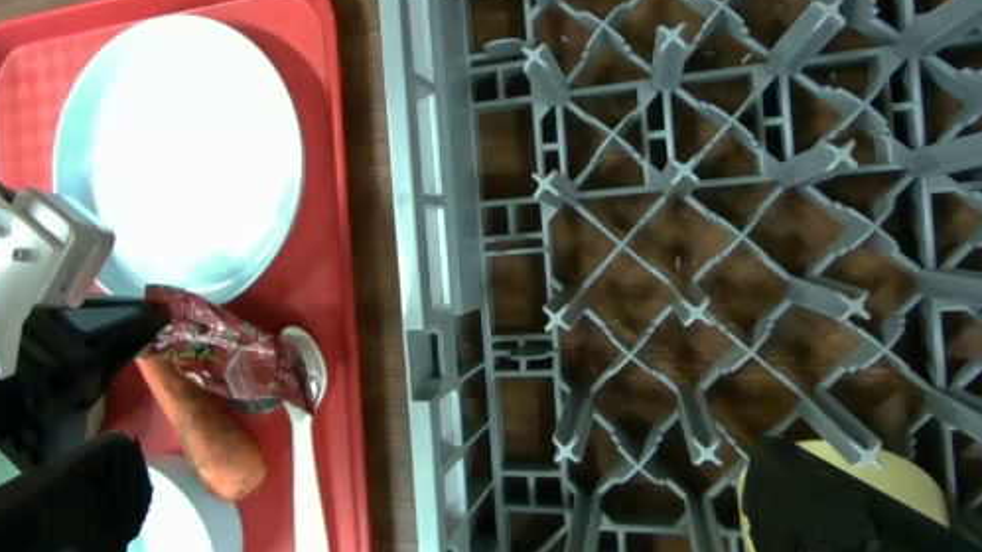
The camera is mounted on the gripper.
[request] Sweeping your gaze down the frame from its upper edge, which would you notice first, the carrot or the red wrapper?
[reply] The red wrapper.
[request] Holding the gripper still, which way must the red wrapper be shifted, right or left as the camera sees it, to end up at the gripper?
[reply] Right.
